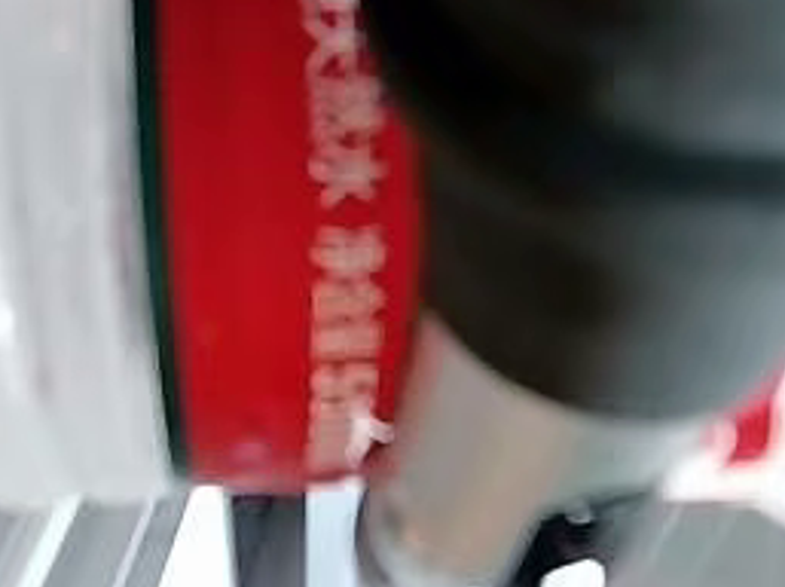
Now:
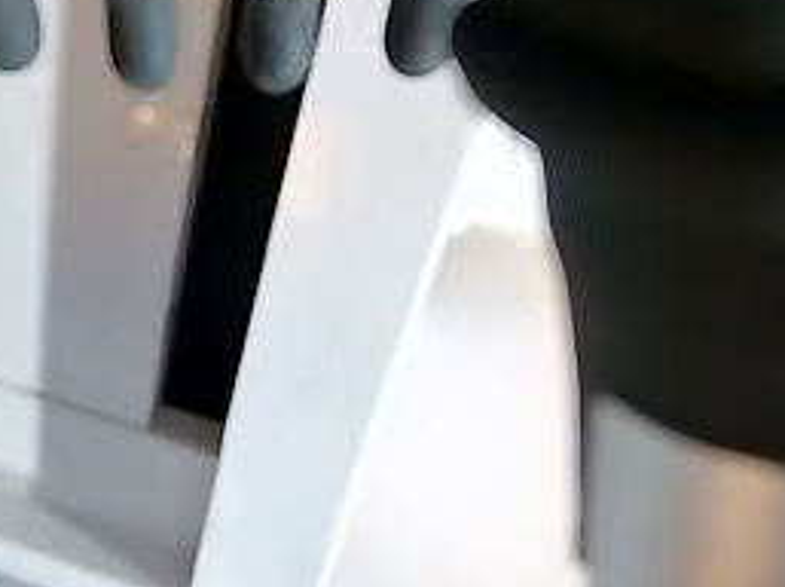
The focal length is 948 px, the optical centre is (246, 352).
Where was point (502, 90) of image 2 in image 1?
on the gripper
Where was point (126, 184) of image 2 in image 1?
out of view
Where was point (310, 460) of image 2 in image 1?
hidden
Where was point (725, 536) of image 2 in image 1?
on the gripper
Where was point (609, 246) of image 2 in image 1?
on the gripper
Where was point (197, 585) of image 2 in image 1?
hidden
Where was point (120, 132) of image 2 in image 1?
out of view
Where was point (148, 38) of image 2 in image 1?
moved
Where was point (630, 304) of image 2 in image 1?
on the gripper
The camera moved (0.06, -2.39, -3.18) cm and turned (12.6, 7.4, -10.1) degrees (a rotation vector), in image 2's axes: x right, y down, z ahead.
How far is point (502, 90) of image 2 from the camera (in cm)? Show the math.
Match in image 1: it moves with the camera, so can't triangulate
Depth by eye ~ 6.3 cm
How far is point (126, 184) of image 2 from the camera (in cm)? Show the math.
Match in image 1: out of view, so can't triangulate
Depth by eye ~ 31.2 cm
